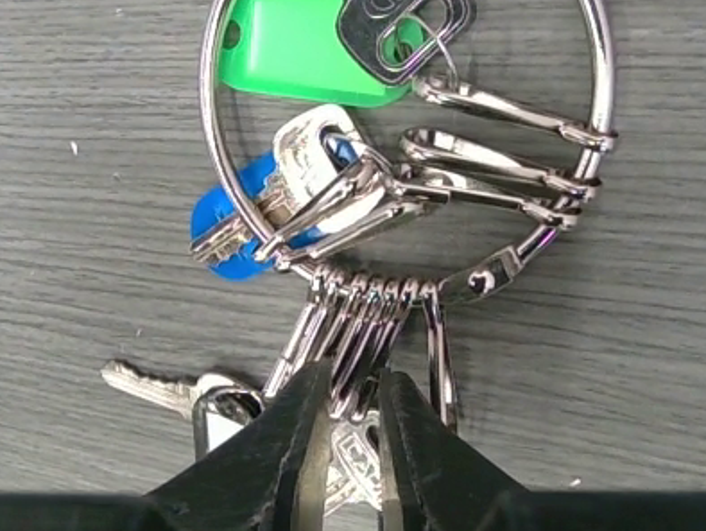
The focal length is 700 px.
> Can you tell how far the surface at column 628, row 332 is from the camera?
13.6 cm from the camera.
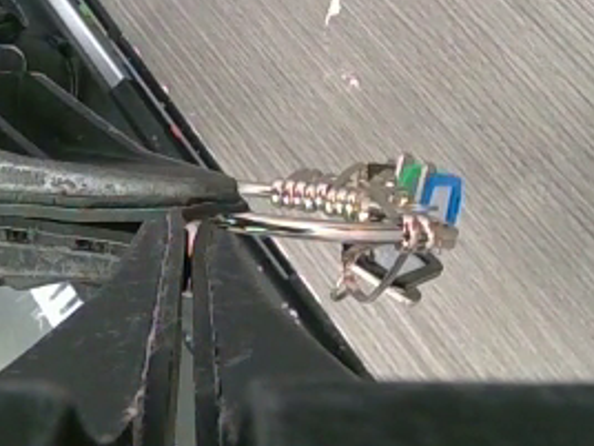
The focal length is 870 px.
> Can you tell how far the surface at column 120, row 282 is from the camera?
11.1 cm from the camera.
